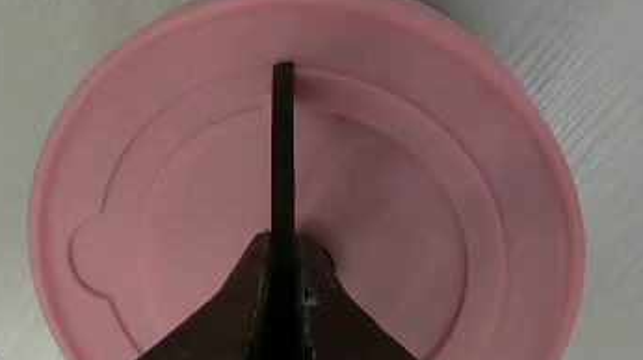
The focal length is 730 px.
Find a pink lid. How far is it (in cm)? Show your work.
Location: (435, 186)
Edge pixels: (37, 171), (575, 196)
Size in pixels = sqrt((575 - 37)^2 + (196 - 171)^2) = 539 px
Physical size: about 11.6 cm
Distance from the camera = focal length * physical size / size in pixels = 730 * 11.6 / 539 = 15.7 cm
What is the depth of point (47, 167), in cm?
16.1
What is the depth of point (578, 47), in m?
0.212
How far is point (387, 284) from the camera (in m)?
0.165
